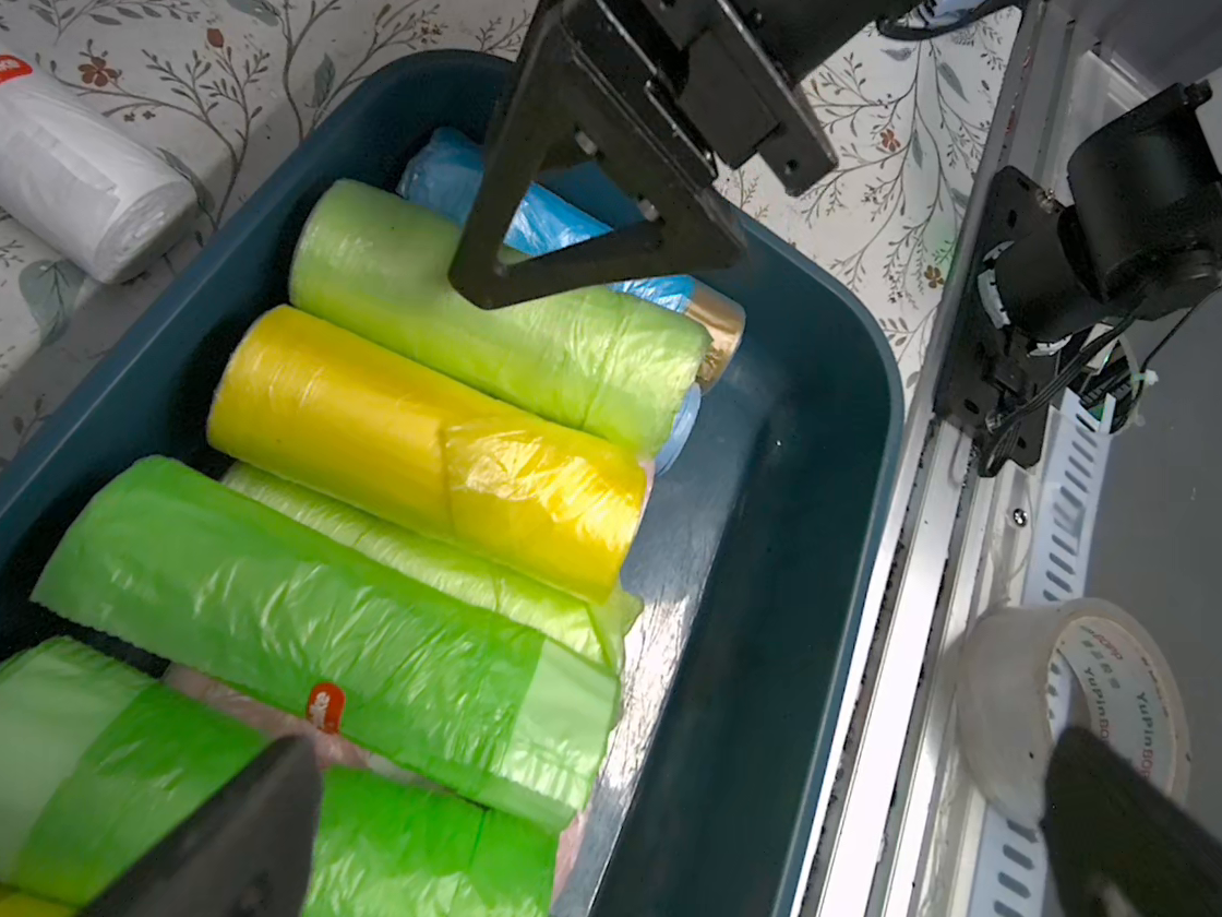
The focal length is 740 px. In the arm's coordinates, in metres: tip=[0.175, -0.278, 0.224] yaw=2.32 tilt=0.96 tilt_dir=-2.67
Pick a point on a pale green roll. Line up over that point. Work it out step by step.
Pale green roll: at (579, 623)
Going straight down, the gripper lands at: (515, 744)
Gap right in the image ≈ 0.024 m
Gap up in the image ≈ 0.033 m
Image right, in the arm's axes = (cos(yaw), sin(yaw)) = (cos(2.32), sin(2.32)) = (-0.681, 0.732)
Image up, in the arm's axes = (-sin(yaw), cos(yaw)) = (-0.732, -0.681)
Move = gap right × image right + gap up × image up = 0.024 × (-0.681, 0.732) + 0.033 × (-0.732, -0.681) = (-0.041, -0.005) m
Goal = tip + move = (0.175, -0.278) + (-0.041, -0.005) = (0.134, -0.283) m
Length of the move = √((-0.041)² + (-0.005)²) = 0.041 m
Lined up already (within 0.02 m)? 0.041 ≥ 0.02, so no
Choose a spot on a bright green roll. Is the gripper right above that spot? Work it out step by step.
Bright green roll: at (586, 356)
Going straight down, the gripper lands at: (515, 744)
Gap right in the image ≈ 0.014 m
Gap up in the image ≈ 0.107 m
Image right, in the arm's axes = (cos(yaw), sin(yaw)) = (cos(2.32), sin(2.32)) = (-0.681, 0.732)
Image up, in the arm's axes = (-sin(yaw), cos(yaw)) = (-0.732, -0.681)
Move = gap right × image right + gap up × image up = 0.014 × (-0.681, 0.732) + 0.107 × (-0.732, -0.681) = (-0.088, -0.063) m
Goal = tip + move = (0.175, -0.278) + (-0.088, -0.063) = (0.087, -0.341) m
Length of the move = √((-0.088)² + (-0.063)²) = 0.108 m
Lined up (within 0.02 m)? 0.108 ≥ 0.02, so no
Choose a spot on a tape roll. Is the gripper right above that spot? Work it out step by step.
Tape roll: at (1081, 638)
Going straight down, the gripper lands at: (515, 744)
Gap right in the image ≈ 0.288 m
Gap up in the image ≈ 0.039 m
Image right, in the arm's axes = (cos(yaw), sin(yaw)) = (cos(2.32), sin(2.32)) = (-0.681, 0.732)
Image up, in the arm's axes = (-sin(yaw), cos(yaw)) = (-0.732, -0.681)
Move = gap right × image right + gap up × image up = 0.288 × (-0.681, 0.732) + 0.039 × (-0.732, -0.681) = (-0.225, 0.184) m
Goal = tip + move = (0.175, -0.278) + (-0.225, 0.184) = (-0.050, -0.094) m
Length of the move = √((-0.225)² + 0.184²) = 0.291 m
Lined up (within 0.02 m)? 0.291 ≥ 0.02, so no
